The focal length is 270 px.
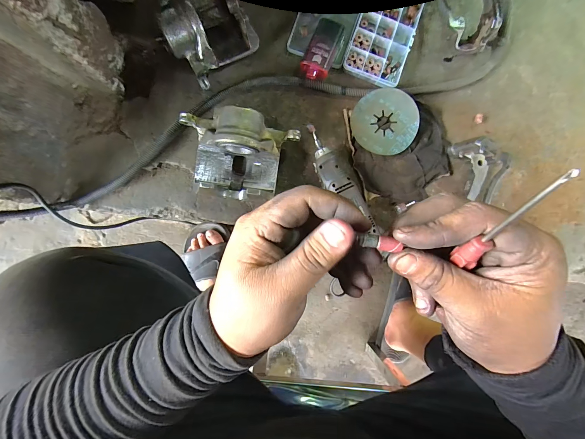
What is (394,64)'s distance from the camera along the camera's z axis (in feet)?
1.54

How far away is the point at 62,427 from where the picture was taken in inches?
6.46

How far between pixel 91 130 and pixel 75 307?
0.32 m

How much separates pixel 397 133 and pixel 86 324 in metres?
0.48

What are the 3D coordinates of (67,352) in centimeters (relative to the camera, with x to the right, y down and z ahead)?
(-18.0, 10.6, 22.4)

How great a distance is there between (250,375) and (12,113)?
44.0 cm

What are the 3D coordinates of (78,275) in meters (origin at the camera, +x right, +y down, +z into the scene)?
(-0.184, 0.048, 0.240)

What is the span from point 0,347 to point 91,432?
0.11m

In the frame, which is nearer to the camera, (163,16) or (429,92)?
(163,16)

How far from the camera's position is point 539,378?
147mm

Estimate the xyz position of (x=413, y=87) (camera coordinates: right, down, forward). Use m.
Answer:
(0.215, -0.233, 0.481)

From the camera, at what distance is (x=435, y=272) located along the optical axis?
14.4cm

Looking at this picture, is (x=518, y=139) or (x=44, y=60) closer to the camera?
(x=44, y=60)

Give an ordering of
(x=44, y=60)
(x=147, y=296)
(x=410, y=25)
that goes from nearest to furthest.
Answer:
(x=147, y=296)
(x=44, y=60)
(x=410, y=25)

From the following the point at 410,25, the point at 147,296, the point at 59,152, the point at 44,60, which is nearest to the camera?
the point at 147,296

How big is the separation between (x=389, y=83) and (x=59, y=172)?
0.55 meters

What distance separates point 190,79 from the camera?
1.487 ft

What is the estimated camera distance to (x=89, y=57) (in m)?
0.37

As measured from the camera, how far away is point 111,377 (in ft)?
0.56

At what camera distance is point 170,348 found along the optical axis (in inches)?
6.54

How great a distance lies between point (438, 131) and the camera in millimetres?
470

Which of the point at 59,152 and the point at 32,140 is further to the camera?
the point at 59,152

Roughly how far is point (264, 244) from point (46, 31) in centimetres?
38.1
